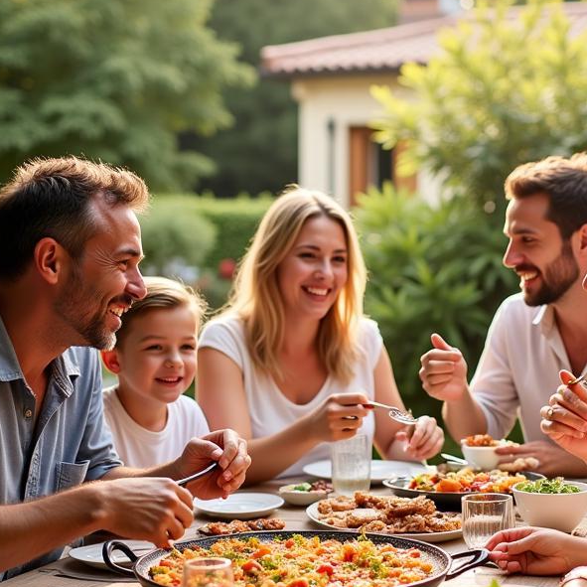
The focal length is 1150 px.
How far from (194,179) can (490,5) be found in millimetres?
17391

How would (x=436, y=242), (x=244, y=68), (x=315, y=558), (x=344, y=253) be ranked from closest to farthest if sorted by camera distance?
(x=315, y=558)
(x=344, y=253)
(x=436, y=242)
(x=244, y=68)

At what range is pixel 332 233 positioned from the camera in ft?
14.1

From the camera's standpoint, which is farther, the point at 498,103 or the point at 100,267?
the point at 498,103

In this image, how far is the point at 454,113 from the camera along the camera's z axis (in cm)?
848

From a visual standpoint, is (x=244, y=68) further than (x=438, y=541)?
Yes

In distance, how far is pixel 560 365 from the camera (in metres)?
4.21

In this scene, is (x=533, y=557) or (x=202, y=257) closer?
(x=533, y=557)

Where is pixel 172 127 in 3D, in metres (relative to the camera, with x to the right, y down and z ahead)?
(-2.59, -3.54, 24.76)

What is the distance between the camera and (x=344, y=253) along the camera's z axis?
432cm

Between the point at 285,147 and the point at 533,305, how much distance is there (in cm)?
2947

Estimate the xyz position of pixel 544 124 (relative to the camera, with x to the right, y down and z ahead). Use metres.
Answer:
(1.82, -1.22, 8.29)

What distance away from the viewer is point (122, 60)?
72.7 feet

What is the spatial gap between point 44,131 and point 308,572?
20.1m

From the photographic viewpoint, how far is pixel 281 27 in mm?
34828

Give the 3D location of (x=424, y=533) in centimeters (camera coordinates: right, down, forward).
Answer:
(31, 57, 269)

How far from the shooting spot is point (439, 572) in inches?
88.2

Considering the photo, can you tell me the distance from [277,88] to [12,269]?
31662 mm

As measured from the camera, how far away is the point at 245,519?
119 inches

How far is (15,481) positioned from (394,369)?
4.97m

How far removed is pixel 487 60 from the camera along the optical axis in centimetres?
842

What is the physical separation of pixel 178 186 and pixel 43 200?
22967mm

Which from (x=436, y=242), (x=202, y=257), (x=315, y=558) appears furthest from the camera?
(x=202, y=257)
